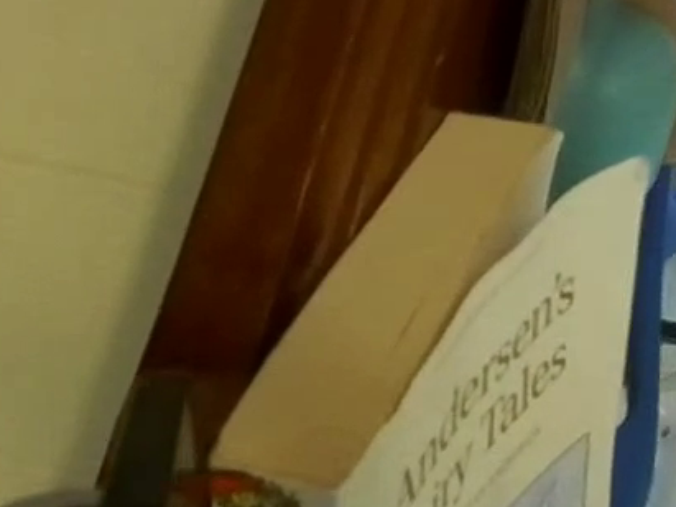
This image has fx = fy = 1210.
<question>Does the book at (448, 399) sit beyond the 37 cm mark from the camera? True or false?</question>
<answer>false</answer>
<question>From this vantage point, how far off is the spot at pixel (226, 15)? Answer in a sentence.</question>
<answer>I'd estimate 37.1 cm.</answer>
<question>How far off is the spot at pixel (586, 395) from whoever took this picture? Tell me briefly.</question>
<answer>29.5 cm, roughly.</answer>
